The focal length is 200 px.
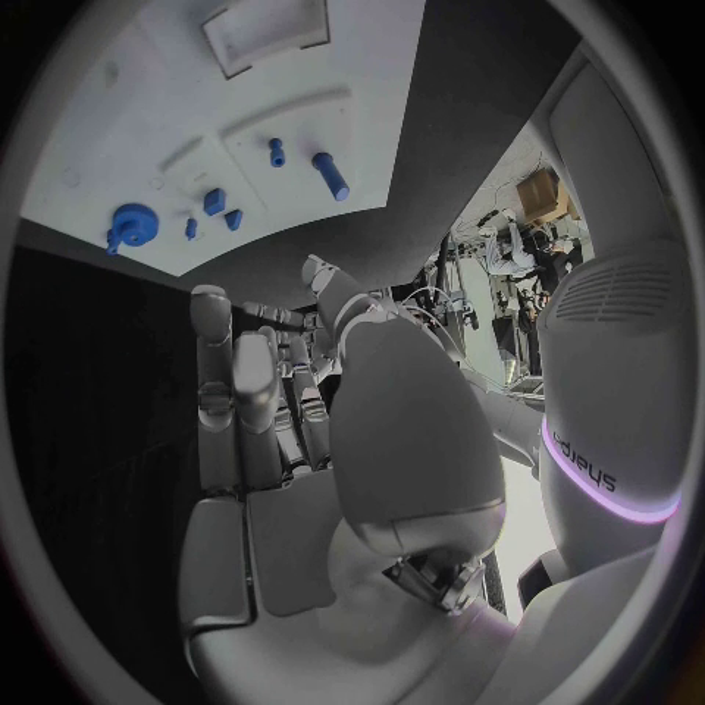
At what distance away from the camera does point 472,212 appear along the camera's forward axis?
5.401ft

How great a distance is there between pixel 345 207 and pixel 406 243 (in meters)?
0.20

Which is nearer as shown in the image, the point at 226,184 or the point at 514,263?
the point at 226,184

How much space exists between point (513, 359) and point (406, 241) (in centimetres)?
295.3

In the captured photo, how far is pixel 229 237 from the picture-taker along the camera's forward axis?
0.24m

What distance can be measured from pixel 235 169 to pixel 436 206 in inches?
11.76

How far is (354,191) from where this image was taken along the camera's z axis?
22.4cm

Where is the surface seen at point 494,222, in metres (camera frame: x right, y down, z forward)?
(1.717, -1.226, 1.764)

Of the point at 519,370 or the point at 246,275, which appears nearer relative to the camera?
the point at 246,275

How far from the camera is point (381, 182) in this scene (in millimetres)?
216

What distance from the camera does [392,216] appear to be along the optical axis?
301 millimetres

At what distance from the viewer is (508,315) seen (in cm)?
230.6

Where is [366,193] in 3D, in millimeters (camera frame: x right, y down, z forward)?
(23, -170, 231)

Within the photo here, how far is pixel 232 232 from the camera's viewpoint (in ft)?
0.76

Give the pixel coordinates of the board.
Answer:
(176, 90)

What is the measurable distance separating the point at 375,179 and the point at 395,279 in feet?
1.50

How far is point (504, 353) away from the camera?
2369 millimetres

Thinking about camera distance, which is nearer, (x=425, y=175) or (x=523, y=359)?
(x=425, y=175)
